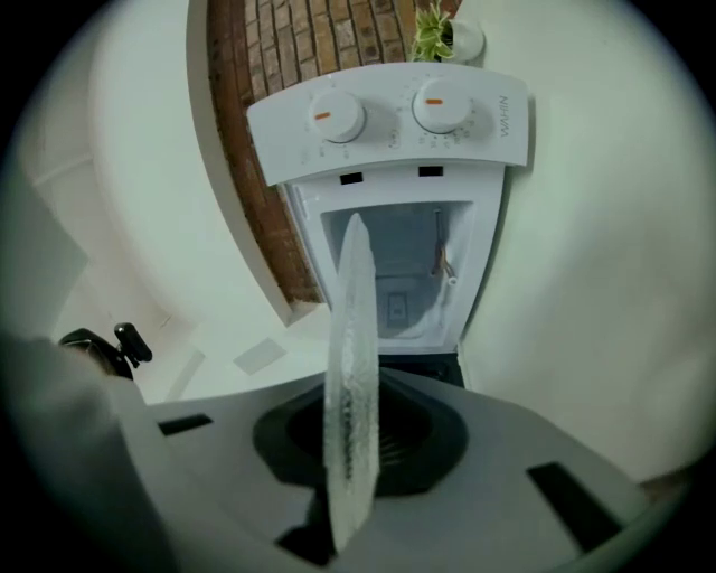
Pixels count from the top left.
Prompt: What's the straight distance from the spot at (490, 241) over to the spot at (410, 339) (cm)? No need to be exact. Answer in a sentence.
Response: My estimate is 25 centimetres.

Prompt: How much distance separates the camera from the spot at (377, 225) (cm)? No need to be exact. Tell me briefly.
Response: Estimated at 45 centimetres.

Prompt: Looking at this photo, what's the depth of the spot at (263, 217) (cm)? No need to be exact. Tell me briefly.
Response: Estimated at 58 centimetres.

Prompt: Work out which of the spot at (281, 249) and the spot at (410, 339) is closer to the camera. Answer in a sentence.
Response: It's the spot at (410, 339).

